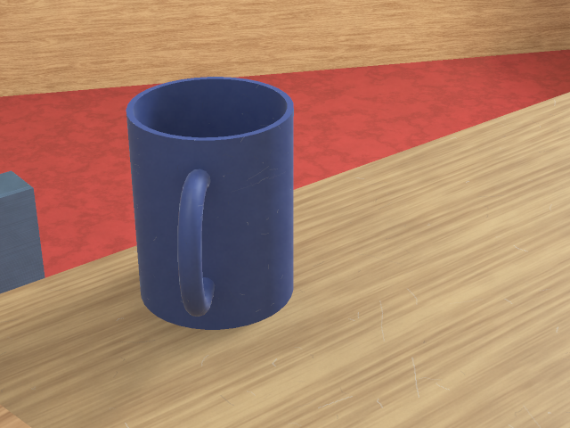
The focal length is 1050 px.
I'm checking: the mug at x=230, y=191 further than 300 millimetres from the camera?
yes
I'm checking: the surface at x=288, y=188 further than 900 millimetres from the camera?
no
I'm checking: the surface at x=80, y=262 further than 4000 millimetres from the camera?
no
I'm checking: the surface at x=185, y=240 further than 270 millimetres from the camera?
yes
